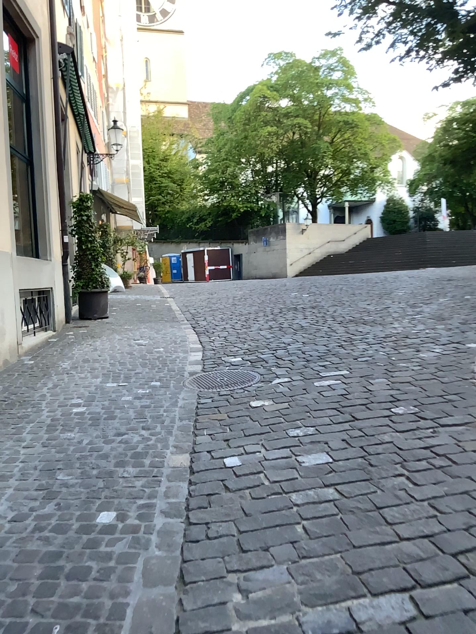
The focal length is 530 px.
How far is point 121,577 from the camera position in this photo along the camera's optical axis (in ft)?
6.57

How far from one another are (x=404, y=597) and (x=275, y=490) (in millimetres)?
914

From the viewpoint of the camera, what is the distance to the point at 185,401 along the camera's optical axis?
4211mm

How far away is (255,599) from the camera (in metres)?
1.86

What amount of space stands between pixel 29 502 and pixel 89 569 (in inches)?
27.8

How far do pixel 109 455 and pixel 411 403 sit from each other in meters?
2.16

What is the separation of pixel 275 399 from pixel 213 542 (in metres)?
2.01

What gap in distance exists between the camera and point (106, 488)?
8.94 feet

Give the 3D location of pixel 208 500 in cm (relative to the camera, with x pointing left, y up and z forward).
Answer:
(14, -93, 258)

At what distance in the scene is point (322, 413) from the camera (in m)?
3.76

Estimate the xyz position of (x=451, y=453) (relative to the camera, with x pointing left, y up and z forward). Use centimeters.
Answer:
(-121, -81, 298)

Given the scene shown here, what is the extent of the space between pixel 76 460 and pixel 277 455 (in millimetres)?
1170

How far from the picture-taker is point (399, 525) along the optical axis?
2279 mm

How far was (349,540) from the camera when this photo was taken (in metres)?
2.19

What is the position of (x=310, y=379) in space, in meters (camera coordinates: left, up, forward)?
(-0.65, -0.61, 4.69)

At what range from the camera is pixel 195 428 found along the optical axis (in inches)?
142

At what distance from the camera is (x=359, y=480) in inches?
106
